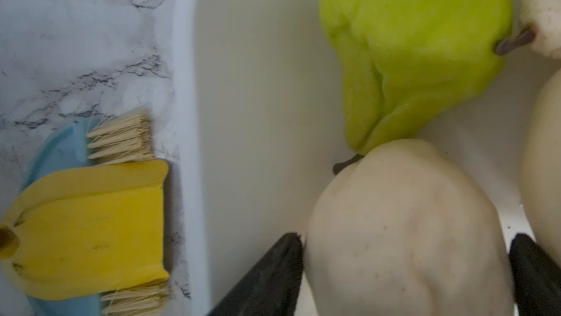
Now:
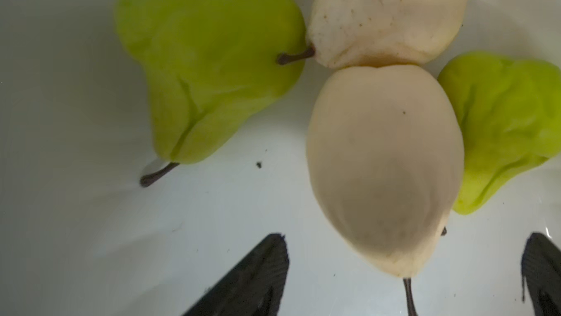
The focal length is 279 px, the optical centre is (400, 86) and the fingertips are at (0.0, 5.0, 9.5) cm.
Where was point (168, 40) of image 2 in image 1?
[368, 21]
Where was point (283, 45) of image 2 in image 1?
[495, 26]
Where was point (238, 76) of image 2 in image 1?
[441, 67]
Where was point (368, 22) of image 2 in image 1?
out of view
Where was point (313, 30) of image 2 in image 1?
[538, 5]
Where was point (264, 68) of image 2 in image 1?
[472, 58]
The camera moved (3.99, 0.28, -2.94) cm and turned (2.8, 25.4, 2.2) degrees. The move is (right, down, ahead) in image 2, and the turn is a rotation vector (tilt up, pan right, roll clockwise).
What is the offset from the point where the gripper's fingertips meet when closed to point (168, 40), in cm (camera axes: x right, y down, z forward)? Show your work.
Match in image 1: (368, 21)
Lens distortion: small
Corrected for the turn = (368, 21) rotated by (-2.8, -25.4, -2.2) degrees = (224, 30)
Parallax in x = 224 - 168 = 56 px
Pixels from centre = 224 - 400 = -176 px
Depth = (focal length * move right - pixels from centre * move ahead) / parallax = (279 * 3.99 - (-176) * (-2.94)) / 56 = (1113.21 - 517.44) / 56 = 595.77 / 56 = 10.6 cm
Right of the camera = (x - centre x) * depth / focal length = (168 - 400) * 10.6 / 279 = -8.8 cm
Down from the camera = (y - centre y) * depth / focal length = (40 - 86) * 10.6 / 279 = -1.7 cm
Offset = (right, down, depth) - fingertips = (-8.8, -1.7, 10.6) - (0.0, 5.0, 9.5) = (-8.8, -6.7, 1.1) cm
Between the fingers? no
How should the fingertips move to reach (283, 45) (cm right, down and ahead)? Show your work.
Match in image 1: (495, 26)
Lens distortion: small
Corrected for the turn = (495, 26) rotated by (-2.8, -25.4, -2.2) degrees = (366, 42)
Parallax in x = 366 - 283 = 83 px
Pixels from centre = 366 - 400 = -34 px
Depth = (focal length * move right - pixels from centre * move ahead) / parallax = (279 * 3.99 - (-34) * (-2.94)) / 83 = (1113.21 - 99.96) / 83 = 1013.25 / 83 = 12.2 cm
Right of the camera = (x - centre x) * depth / focal length = (283 - 400) * 12.2 / 279 = -5.1 cm
Down from the camera = (y - centre y) * depth / focal length = (45 - 86) * 12.2 / 279 = -1.8 cm
Offset = (right, down, depth) - fingertips = (-5.1, -1.8, 12.2) - (0.0, 5.0, 9.5) = (-5.1, -6.8, 2.7) cm
Between the fingers? no
